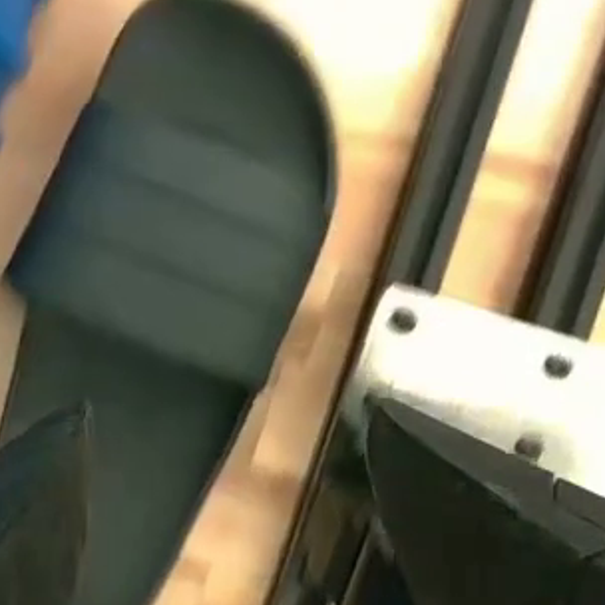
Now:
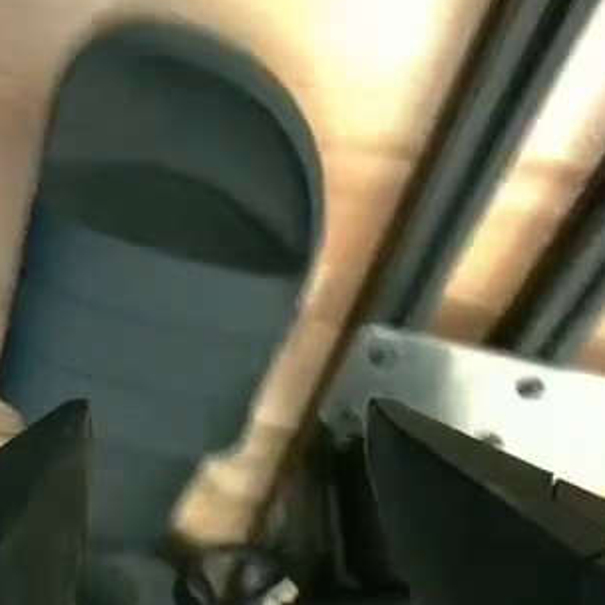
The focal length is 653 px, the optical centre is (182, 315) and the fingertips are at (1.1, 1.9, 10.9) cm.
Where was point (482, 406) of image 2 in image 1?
[513, 389]
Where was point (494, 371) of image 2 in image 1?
[520, 344]
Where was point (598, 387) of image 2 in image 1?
out of view
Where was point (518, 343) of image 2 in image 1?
[534, 320]
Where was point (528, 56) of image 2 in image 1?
[488, 43]
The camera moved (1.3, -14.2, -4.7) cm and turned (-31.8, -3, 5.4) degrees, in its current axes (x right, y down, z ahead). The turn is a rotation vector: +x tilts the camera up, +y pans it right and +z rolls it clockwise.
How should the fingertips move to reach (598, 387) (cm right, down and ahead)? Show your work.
Match in image 1: out of view, so can't triangulate
Depth by eye ~ 22.6 cm
Right of the camera ~ 14.6 cm
Down from the camera ~ 2.5 cm
From the fingertips = (right, down, depth) - fingertips = (14.6, 2.5, 22.6) - (1.1, 1.9, 10.9) = (13.5, 0.6, 11.7) cm
Would the fingertips close on that exact spot? no
